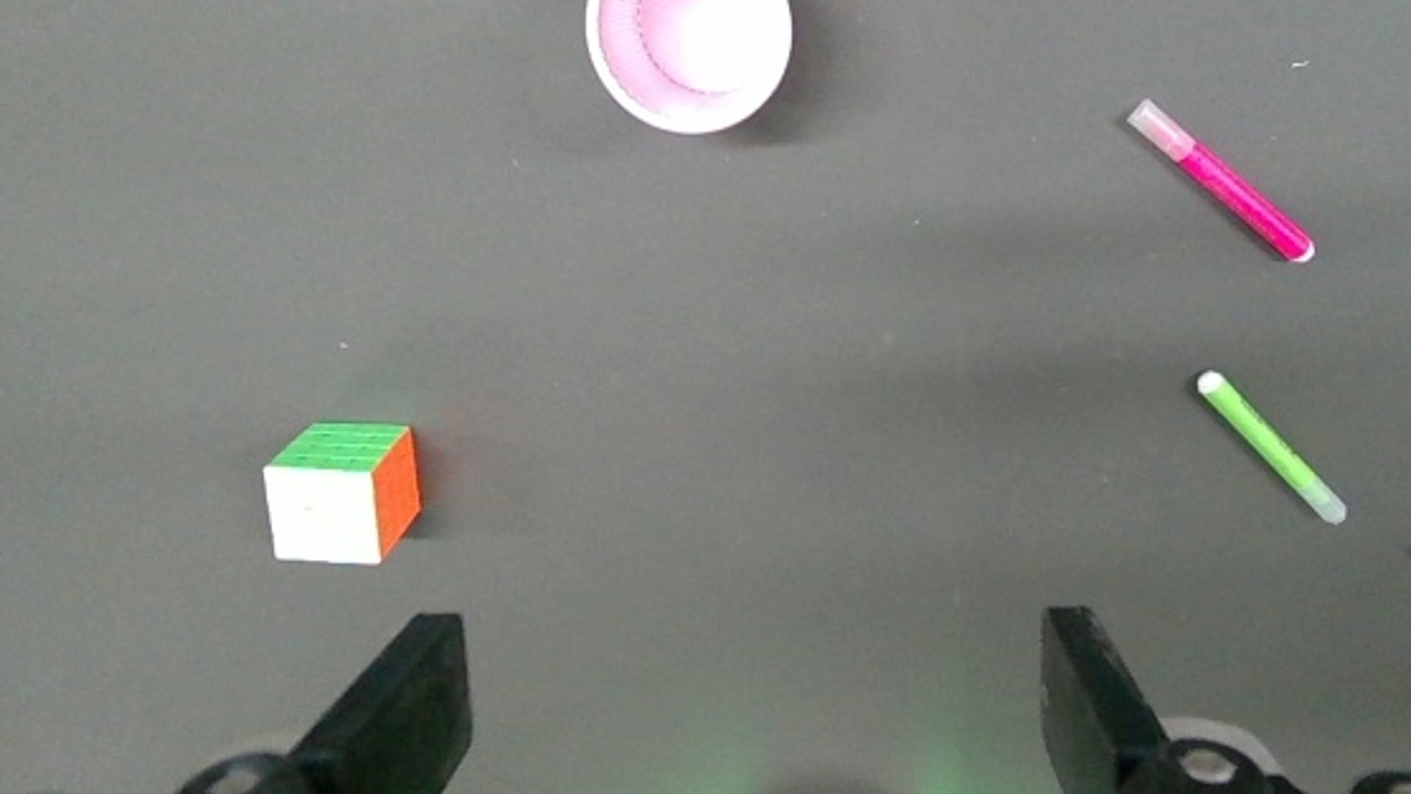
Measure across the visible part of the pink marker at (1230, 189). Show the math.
Physical span ≈ 13.2 cm
Edge pixels: (1137, 110), (1312, 258)
Span in pixels = sqrt((1312 - 1137)^2 + (258 - 110)^2) = 229 px
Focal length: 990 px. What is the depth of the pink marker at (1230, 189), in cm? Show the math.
Depth = focal length * physical span / span in pixels = 990 * 13.2 / 229 = 57.1 cm
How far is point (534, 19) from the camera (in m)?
0.521
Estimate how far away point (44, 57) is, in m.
0.529
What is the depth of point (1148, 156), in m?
0.542
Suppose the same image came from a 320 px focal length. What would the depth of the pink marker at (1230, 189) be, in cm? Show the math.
Depth = focal length * physical span / span in pixels = 320 * 13.2 / 229 = 18.4 cm
